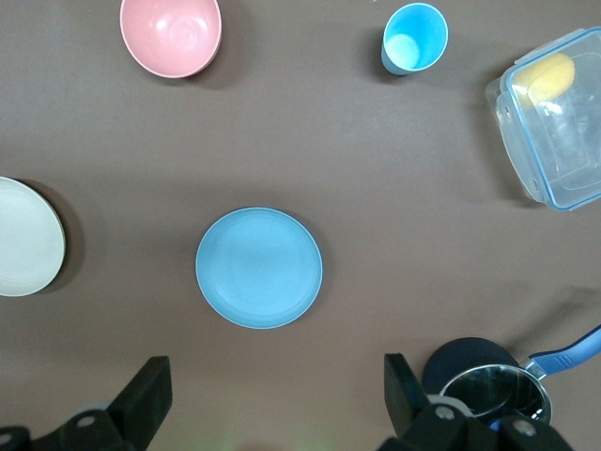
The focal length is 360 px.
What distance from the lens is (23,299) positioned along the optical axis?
617 millimetres

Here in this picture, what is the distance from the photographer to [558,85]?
0.456 metres

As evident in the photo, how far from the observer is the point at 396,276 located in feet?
1.902

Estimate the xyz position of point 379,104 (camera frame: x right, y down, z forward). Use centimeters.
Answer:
(11.2, -17.8, 52.9)

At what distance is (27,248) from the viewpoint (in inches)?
22.76

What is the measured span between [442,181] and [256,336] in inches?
15.37

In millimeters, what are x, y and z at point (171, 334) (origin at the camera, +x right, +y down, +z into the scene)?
(-225, 184, 621)

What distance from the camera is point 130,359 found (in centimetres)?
63.4

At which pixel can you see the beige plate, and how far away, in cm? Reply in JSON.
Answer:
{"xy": [26, 236], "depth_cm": 57.5}

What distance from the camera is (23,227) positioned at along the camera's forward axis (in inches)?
22.53

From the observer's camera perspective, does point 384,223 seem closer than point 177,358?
Yes

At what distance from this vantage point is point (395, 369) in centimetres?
13.2

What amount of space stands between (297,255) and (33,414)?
1.916 feet

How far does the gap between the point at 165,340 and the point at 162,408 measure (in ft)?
1.744

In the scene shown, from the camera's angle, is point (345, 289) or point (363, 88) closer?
point (363, 88)

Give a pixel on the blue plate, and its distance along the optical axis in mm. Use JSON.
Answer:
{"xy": [259, 268], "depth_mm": 587}

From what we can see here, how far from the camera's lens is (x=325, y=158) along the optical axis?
0.549 metres

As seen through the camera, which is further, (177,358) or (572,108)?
(177,358)

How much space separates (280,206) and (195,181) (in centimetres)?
13.7
